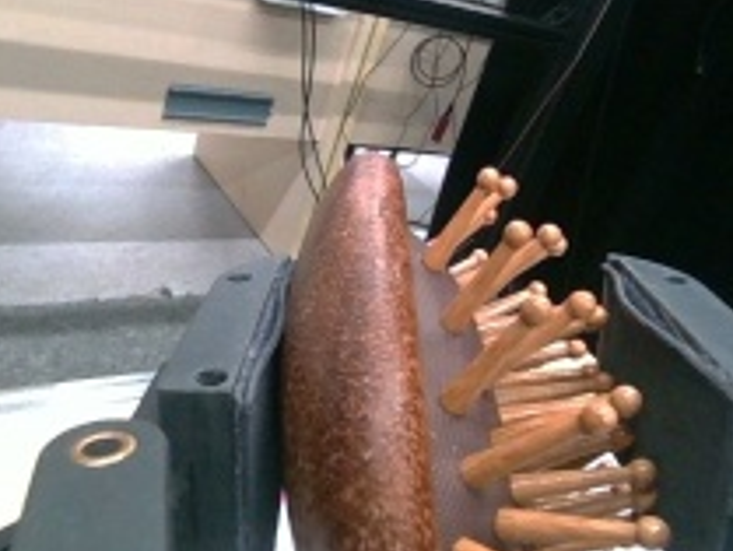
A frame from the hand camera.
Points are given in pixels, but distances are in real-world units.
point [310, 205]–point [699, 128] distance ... 0.79m
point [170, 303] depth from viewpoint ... 1.48m
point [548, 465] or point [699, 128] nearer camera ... point [548, 465]
